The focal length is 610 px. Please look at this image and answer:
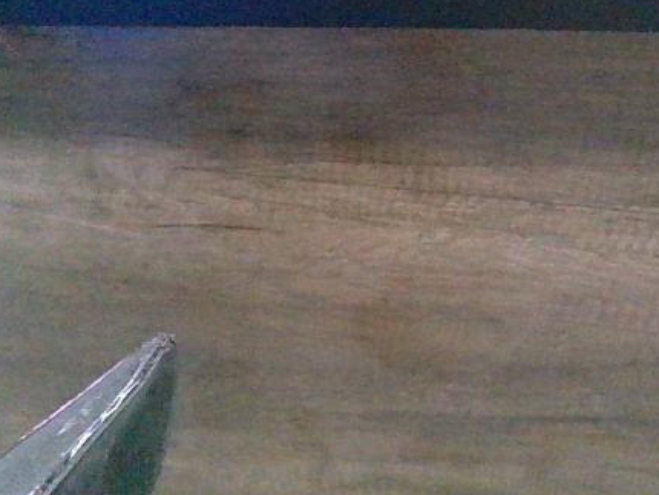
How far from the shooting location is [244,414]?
1.443ft

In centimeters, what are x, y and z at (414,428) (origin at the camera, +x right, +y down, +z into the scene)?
(5.9, 12.5, 42.5)

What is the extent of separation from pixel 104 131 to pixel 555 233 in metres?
0.247

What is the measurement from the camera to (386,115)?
0.300 m

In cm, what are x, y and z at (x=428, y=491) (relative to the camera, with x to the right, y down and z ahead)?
(7.2, 17.5, 44.1)

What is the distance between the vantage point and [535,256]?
329mm

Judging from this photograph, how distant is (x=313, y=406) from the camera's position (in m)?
0.426

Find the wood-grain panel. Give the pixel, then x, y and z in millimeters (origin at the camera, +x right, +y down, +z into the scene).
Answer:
[388, 244], at (33, -2, 339)

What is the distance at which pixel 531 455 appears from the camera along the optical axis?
418 mm

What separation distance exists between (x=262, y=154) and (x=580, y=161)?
16.3 cm

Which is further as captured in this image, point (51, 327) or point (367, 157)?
point (51, 327)

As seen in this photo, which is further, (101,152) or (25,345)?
(25,345)

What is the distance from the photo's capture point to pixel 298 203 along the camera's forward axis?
33.4 cm

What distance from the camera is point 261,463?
453mm

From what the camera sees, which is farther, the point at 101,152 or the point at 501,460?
the point at 501,460

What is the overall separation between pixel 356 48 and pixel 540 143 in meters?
0.102

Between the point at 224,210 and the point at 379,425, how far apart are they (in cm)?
19.2

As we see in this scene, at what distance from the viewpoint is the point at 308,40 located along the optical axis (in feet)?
0.946
